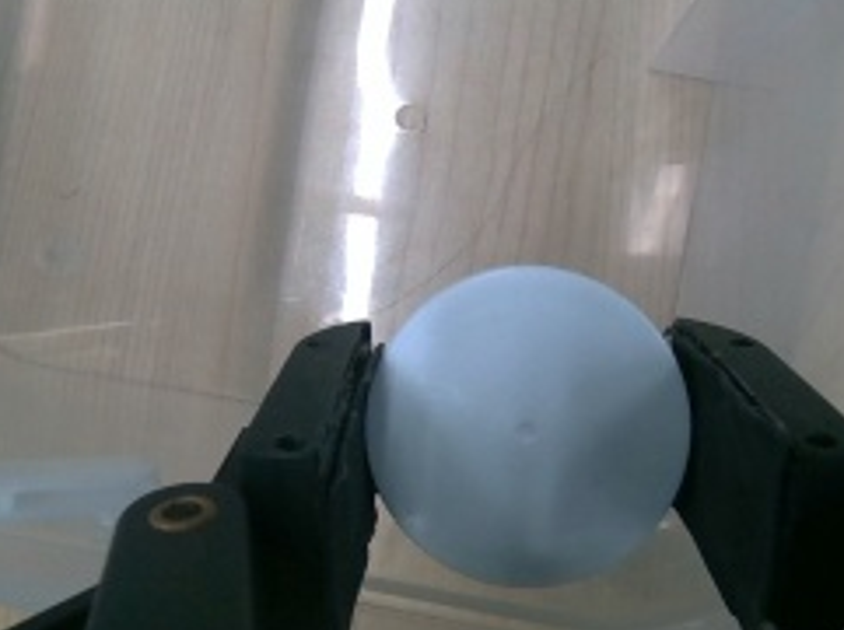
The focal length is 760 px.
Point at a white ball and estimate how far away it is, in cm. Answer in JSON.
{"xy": [530, 418], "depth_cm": 7.9}
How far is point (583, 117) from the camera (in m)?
0.174
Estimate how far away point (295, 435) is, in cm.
7.5
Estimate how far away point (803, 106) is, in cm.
17.2
